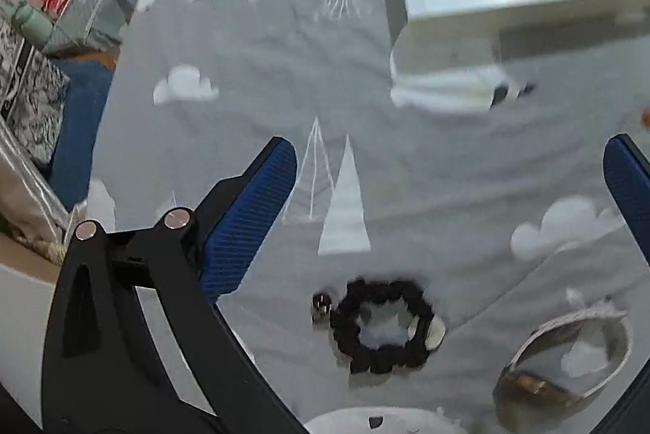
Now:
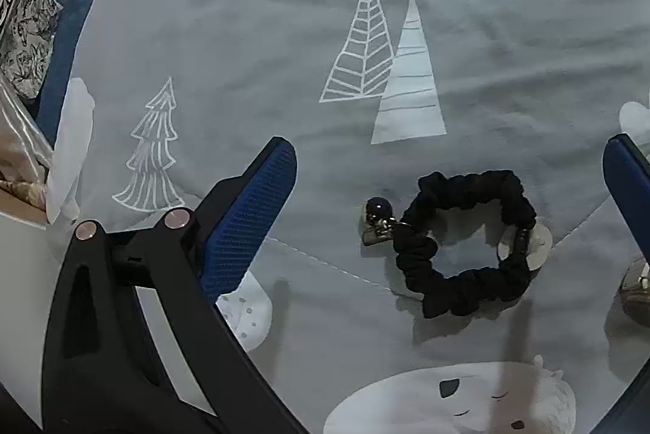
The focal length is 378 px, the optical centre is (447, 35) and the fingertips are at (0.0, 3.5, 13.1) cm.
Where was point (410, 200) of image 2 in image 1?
[343, 295]
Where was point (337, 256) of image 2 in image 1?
[294, 327]
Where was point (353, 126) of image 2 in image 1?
[306, 240]
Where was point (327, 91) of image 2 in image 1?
[286, 213]
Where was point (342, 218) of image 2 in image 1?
[298, 303]
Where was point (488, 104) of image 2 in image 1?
[403, 227]
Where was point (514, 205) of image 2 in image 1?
[415, 304]
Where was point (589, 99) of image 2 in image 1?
[487, 221]
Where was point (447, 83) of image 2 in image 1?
[372, 211]
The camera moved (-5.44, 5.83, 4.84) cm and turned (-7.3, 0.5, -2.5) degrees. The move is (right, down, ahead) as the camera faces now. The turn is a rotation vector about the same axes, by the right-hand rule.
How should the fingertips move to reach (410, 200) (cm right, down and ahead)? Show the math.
In image 1: (343, 295)
Lens distortion: too large to triangulate
Depth ≈ 15.5 cm
Right of the camera ≈ -1.6 cm
Down from the camera ≈ 7.3 cm
From the fingertips = (right, down, depth) − fingertips = (-1.6, 7.3, 15.5) − (0.0, 3.5, 13.1) = (-1.6, 3.8, 2.4) cm
Is that point where the fingertips would close? no
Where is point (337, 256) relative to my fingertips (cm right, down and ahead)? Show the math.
In image 1: (294, 327)
Lens distortion: too large to triangulate
Depth ≈ 14.0 cm
Right of the camera ≈ -4.8 cm
Down from the camera ≈ 9.7 cm
From the fingertips = (right, down, depth) − fingertips = (-4.8, 9.7, 14.0) − (0.0, 3.5, 13.1) = (-4.8, 6.2, 0.9) cm
Is that point where the fingertips would close? no
